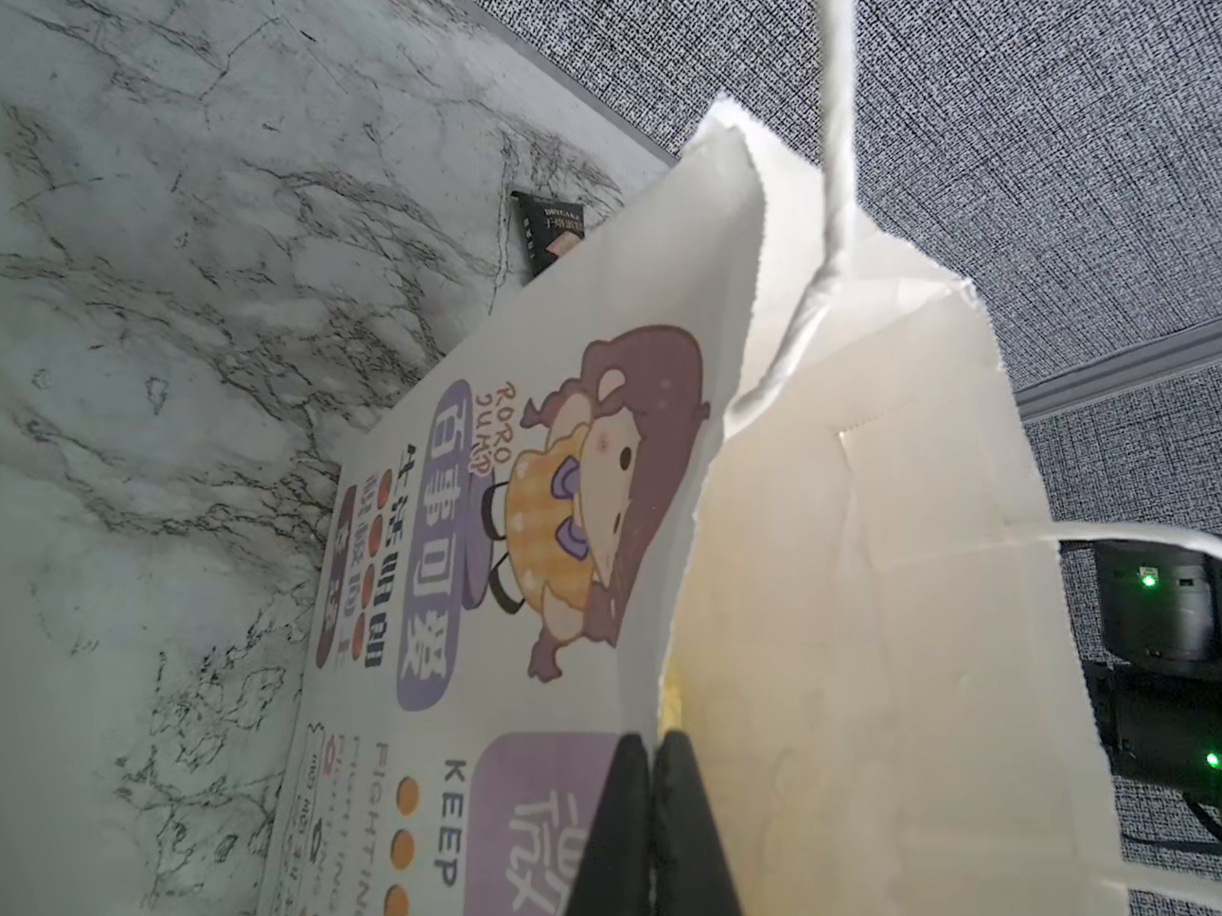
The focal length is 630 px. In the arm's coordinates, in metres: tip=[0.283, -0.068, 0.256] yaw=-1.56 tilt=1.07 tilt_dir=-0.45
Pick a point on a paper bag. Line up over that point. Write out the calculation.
Paper bag: pixel (556, 506)
Spot straight below the gripper: (532, 764)
Offset right in the picture ≈ 0.002 m
Offset up in the picture ≈ 0.045 m
Picture right, in the arm's axes = (cos(yaw), sin(yaw)) = (cos(-1.56), sin(-1.56)) = (0.011, -1.000)
Picture up, in the arm's axes = (-sin(yaw), cos(yaw)) = (1.000, 0.011)
Move = offset right × picture right + offset up × picture up = 0.002 × (0.011, -1.000) + 0.045 × (1.000, 0.011) = (0.045, -0.002) m
Target = tip + move = (0.283, -0.068) + (0.045, -0.002) = (0.328, -0.070) m
Distance to move = √(0.045² + (-0.002)²) = 0.045 m
Lined up before moving (within 0.02 m)? 0.045 ≥ 0.02, so no
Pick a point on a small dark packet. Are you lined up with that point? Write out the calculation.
Small dark packet: pixel (550, 219)
Spot straight below the gripper: (532, 764)
Offset right in the picture ≈ 0.107 m
Offset up in the picture ≈ 0.300 m
Picture right, in the arm's axes = (cos(yaw), sin(yaw)) = (cos(-1.56), sin(-1.56)) = (0.011, -1.000)
Picture up, in the arm's axes = (-sin(yaw), cos(yaw)) = (1.000, 0.011)
Move = offset right × picture right + offset up × picture up = 0.107 × (0.011, -1.000) + 0.300 × (1.000, 0.011) = (0.301, -0.104) m
Target = tip + move = (0.283, -0.068) + (0.301, -0.104) = (0.584, -0.172) m
Distance to move = √(0.301² + (-0.104)²) = 0.318 m
Lined up (within 0.02 m)? 0.318 ≥ 0.02, so no
